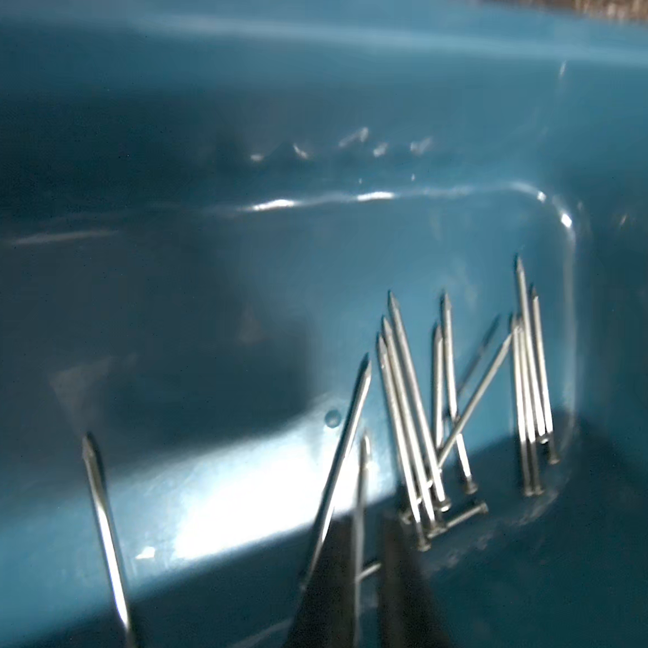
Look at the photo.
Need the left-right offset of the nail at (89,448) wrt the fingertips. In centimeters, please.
7.2 centimeters left.

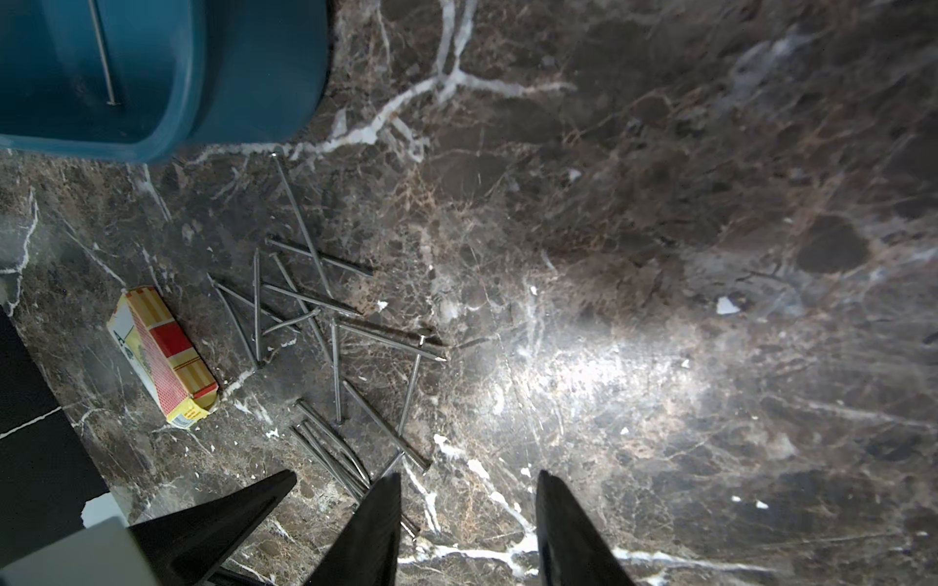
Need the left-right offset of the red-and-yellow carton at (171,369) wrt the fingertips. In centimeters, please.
23.1 centimeters left.

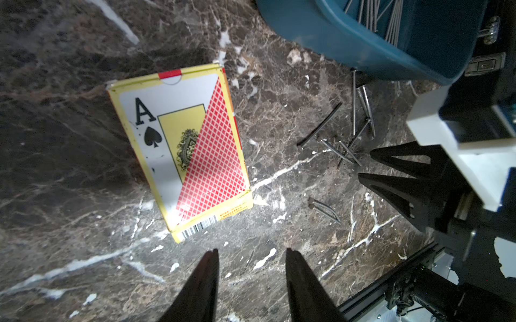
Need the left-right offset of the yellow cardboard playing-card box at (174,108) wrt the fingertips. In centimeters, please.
4.8 centimeters left.

